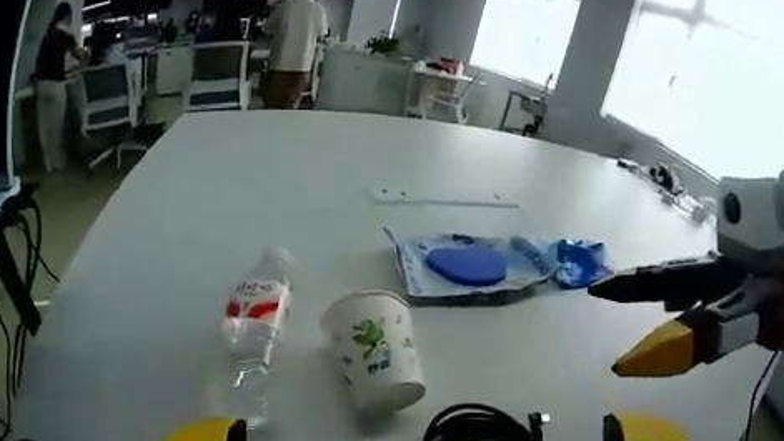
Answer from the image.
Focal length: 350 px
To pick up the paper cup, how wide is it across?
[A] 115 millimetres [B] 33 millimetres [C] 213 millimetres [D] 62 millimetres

D

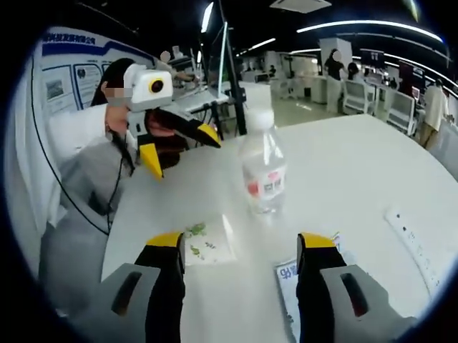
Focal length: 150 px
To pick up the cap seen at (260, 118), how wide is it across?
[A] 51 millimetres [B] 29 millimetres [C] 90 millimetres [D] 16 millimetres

B

